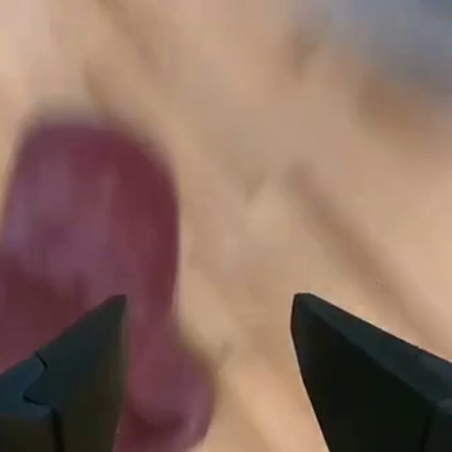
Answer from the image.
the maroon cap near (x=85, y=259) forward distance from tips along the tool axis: 203 millimeters.
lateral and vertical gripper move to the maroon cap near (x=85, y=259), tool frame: Left 79 millimeters; down 67 millimeters.
